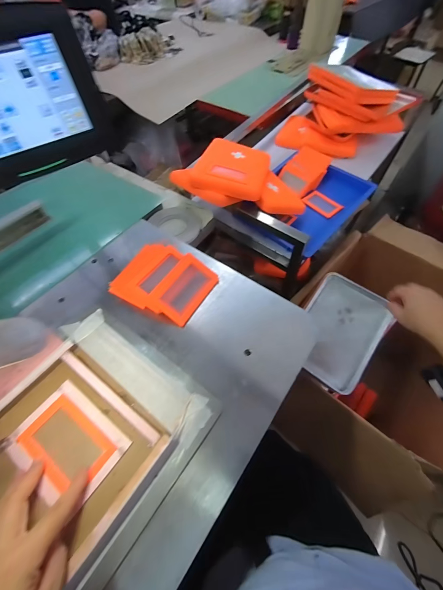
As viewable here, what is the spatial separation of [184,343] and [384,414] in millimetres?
890

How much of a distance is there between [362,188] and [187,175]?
506 millimetres

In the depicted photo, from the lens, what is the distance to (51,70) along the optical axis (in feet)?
0.911

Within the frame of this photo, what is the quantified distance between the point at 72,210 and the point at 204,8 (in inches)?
65.77

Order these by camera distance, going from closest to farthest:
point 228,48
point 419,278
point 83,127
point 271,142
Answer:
point 83,127 → point 419,278 → point 271,142 → point 228,48

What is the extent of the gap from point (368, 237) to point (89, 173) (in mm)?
830

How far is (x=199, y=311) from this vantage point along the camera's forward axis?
398 mm

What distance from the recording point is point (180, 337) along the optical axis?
376mm

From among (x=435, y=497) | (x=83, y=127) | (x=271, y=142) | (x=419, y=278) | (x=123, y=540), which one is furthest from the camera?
(x=271, y=142)

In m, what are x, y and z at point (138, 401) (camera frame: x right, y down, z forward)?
(-0.105, 0.135, 0.321)

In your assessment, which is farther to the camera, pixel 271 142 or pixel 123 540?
pixel 271 142

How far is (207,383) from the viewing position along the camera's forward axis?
338mm

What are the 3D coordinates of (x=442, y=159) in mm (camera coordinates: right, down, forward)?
(1144, -705, 1310)

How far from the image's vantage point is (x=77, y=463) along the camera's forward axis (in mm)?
282

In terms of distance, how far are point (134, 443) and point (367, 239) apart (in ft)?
2.788

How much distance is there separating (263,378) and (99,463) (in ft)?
0.710

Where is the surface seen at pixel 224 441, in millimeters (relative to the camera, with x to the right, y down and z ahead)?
(3, 175, 301)

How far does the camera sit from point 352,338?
0.625 meters

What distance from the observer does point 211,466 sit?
29.0 centimetres

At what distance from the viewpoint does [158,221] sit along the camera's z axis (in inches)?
25.81

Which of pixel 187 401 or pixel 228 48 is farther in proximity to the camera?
pixel 228 48

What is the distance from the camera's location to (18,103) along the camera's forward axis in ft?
0.913
